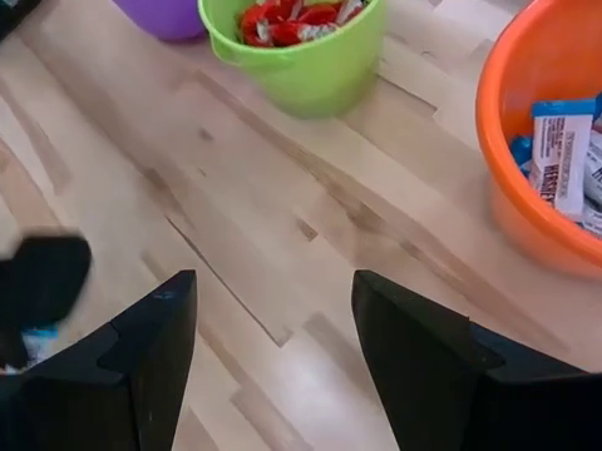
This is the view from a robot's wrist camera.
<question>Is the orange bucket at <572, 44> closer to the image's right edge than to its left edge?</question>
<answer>yes</answer>
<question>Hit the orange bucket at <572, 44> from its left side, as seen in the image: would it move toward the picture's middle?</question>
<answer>no</answer>
